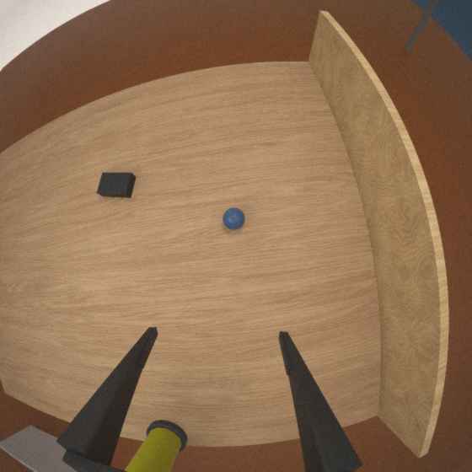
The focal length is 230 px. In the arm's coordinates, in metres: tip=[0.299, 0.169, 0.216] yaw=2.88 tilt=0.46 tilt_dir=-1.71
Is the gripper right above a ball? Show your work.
Ball: pixel (233, 218)
Spot straight below the gripper: (238, 294)
Gap right in the picture ≈ -0.008 m
Gap up in the picture ≈ 0.129 m
Picture right, in the arm's axes = (cos(yaw), sin(yaw)) = (cos(2.88), sin(2.88)) = (-0.966, 0.259)
Picture up, in the arm's axes = (-sin(yaw), cos(yaw)) = (-0.259, -0.966)
Move = gap right × picture right + gap up × picture up = -0.008 × (-0.966, 0.259) + 0.129 × (-0.259, -0.966) = (-0.026, -0.127) m
Goal = tip + move = (0.299, 0.169) + (-0.026, -0.127) = (0.273, 0.042) m
Length of the move = √((-0.026)² + (-0.127)²) = 0.130 m
Lined up (within 0.02 m)? 0.130 ≥ 0.02, so no
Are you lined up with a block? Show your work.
Block: pixel (116, 185)
Spot straight below the gripper: (238, 294)
Gap right in the picture ≈ -0.255 m
Gap up in the picture ≈ 0.208 m
Picture right, in the arm's axes = (cos(yaw), sin(yaw)) = (cos(2.88), sin(2.88)) = (-0.966, 0.259)
Picture up, in the arm's axes = (-sin(yaw), cos(yaw)) = (-0.259, -0.966)
Move = gap right × picture right + gap up × picture up = -0.255 × (-0.966, 0.259) + 0.208 × (-0.259, -0.966) = (0.192, -0.267) m
Goal = tip + move = (0.299, 0.169) + (0.192, -0.267) = (0.491, -0.098) m
Length of the move = √(0.192² + (-0.267)²) = 0.329 m
Lined up (within 0.02 m)? 0.329 ≥ 0.02, so no
